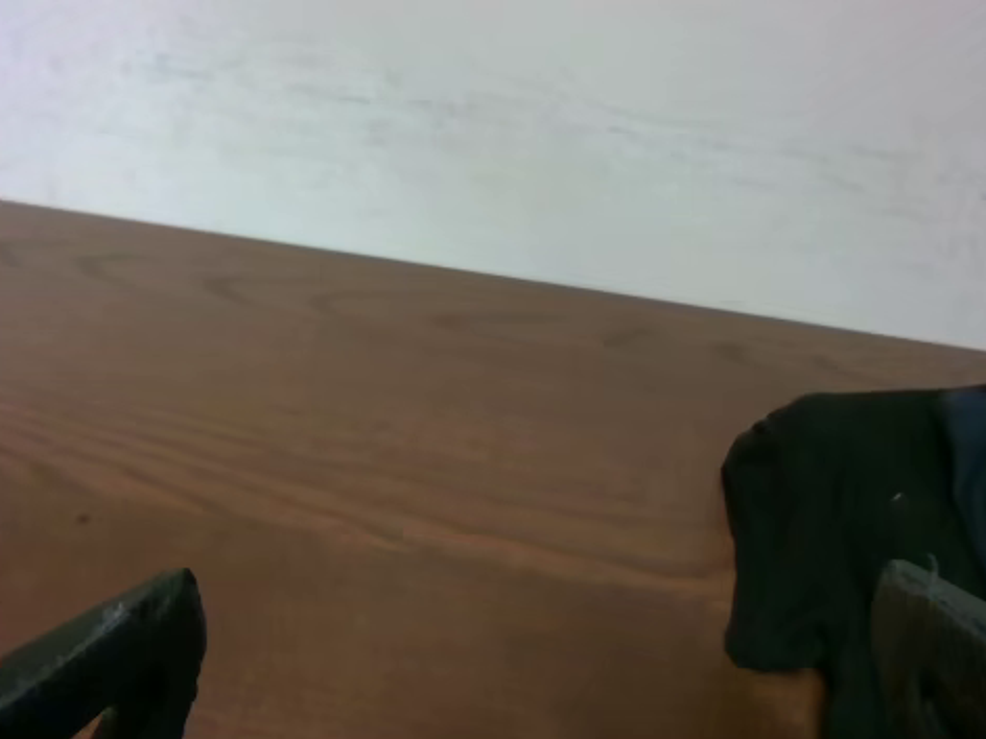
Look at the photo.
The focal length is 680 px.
Robot, how far forward along the tool axis is the dark cloth at (836, 470) from your fingertips, in centimetres? Leave out the unit. -> 22.1
Determine whether the dark cloth at (836, 470) is positioned to the right of the gripper in the frame. (yes/no) -> Yes.
